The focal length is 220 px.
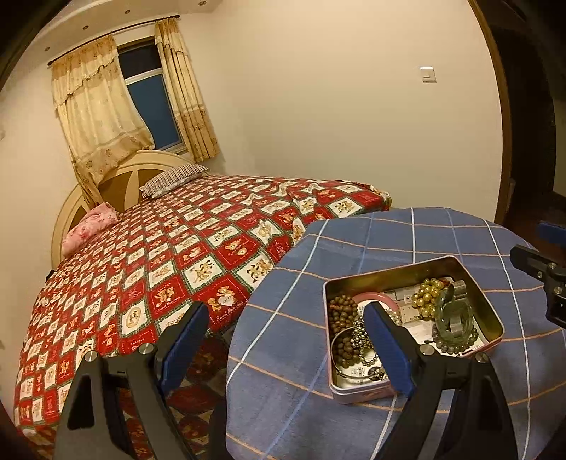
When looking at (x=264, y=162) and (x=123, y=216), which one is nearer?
(x=123, y=216)

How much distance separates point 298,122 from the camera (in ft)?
5.62

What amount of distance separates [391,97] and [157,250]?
1503 mm

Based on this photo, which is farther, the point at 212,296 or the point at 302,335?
the point at 212,296

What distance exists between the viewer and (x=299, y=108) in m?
1.61

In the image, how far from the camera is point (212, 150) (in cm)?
205.7

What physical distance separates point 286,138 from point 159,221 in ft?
4.87

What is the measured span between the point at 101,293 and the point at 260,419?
64.8 centimetres

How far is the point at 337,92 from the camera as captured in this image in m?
1.28

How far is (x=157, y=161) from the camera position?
1.75m

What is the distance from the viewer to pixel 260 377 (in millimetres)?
218

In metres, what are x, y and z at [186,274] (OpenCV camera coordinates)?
(-0.218, 0.067, 0.443)

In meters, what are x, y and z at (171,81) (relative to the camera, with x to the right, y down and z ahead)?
(-1.172, -1.670, 1.539)

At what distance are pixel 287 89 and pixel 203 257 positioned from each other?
178.1cm

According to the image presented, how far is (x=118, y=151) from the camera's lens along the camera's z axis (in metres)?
1.45

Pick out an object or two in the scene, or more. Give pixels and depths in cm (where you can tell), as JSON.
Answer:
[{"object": "green bangle", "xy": [457, 320]}, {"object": "red patterned cover", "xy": [149, 262], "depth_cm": 56.0}, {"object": "blue checked cloth", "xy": [301, 353], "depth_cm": 24.1}, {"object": "pink bangle", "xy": [381, 295]}, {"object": "open pink tin", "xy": [490, 343]}]

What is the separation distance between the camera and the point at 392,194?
1.45 metres

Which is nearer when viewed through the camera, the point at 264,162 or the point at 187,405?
the point at 187,405
